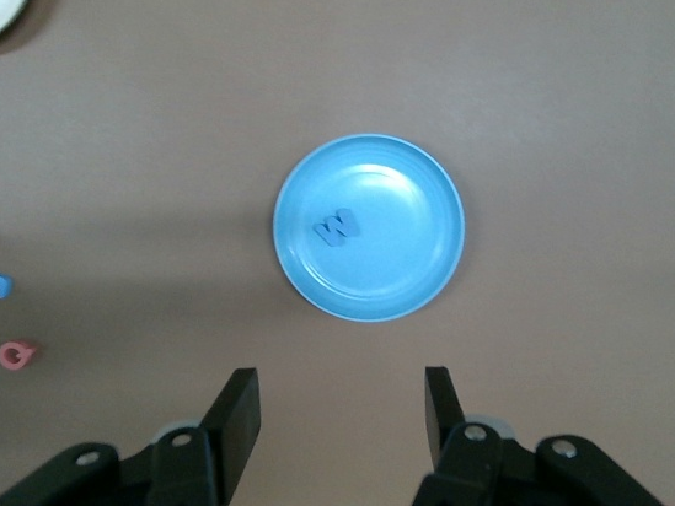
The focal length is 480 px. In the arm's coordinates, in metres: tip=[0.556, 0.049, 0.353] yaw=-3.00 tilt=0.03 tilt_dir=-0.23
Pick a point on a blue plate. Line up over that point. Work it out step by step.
Blue plate: pixel (368, 211)
Spot straight below the gripper: (368, 234)
Error right in the picture ≈ 0.001 m
Error up in the picture ≈ 0.025 m
Picture right, in the arm's axes = (cos(yaw), sin(yaw)) = (cos(-3.00), sin(-3.00)) = (-0.990, -0.141)
Picture up, in the arm's axes = (-sin(yaw), cos(yaw)) = (0.141, -0.990)
Move = error right × picture right + error up × picture up = 0.001 × (-0.990, -0.141) + 0.025 × (0.141, -0.990) = (0.003, -0.025) m
Goal = tip + move = (0.556, 0.049) + (0.003, -0.025) = (0.559, 0.024) m
Distance to move = √(0.003² + (-0.025)²) = 0.025 m
Already lined up (within 0.02 m)? 0.025 ≥ 0.02, so no
